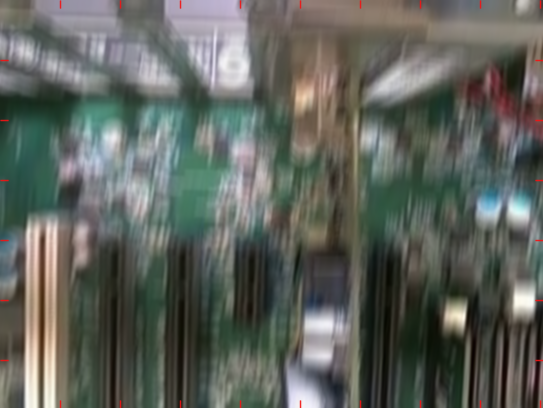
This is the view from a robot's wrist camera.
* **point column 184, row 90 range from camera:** 20.8 cm
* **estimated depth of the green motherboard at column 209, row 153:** 22.1 cm
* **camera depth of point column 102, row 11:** 11.4 cm
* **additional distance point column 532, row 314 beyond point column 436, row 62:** 6.9 cm
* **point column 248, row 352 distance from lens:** 22.3 cm
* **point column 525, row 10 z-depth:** 11.1 cm
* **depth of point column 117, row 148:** 22.0 cm
